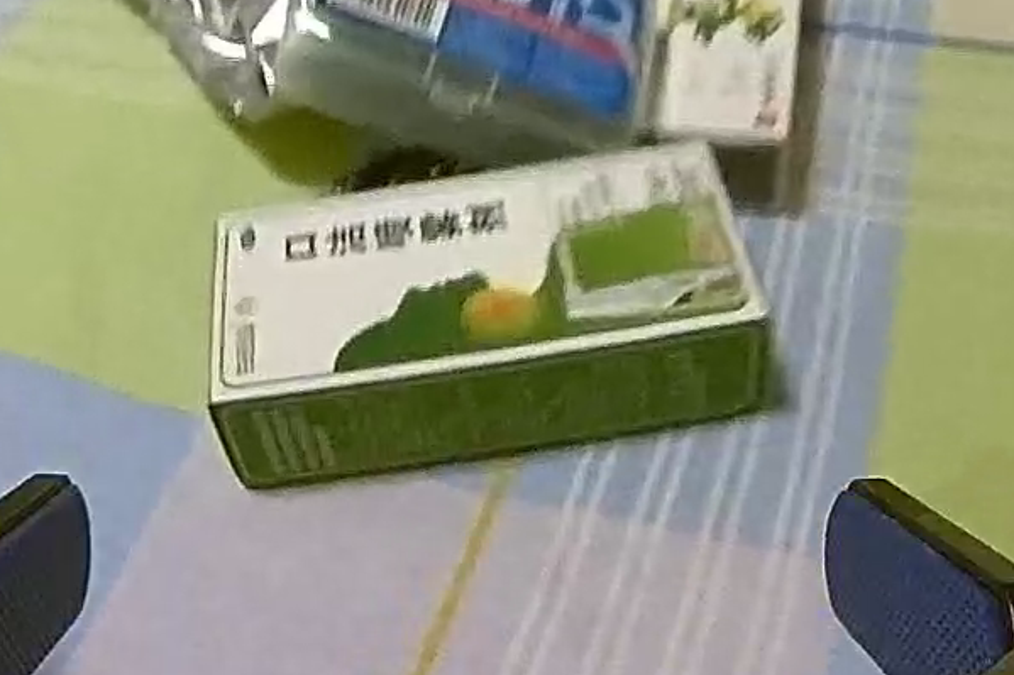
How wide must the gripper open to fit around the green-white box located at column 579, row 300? It measures about 6.2 cm.
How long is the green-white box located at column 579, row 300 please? Roughly 11.2 cm at its longest.
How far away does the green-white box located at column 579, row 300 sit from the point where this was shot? The green-white box located at column 579, row 300 sits about 25.7 cm away.
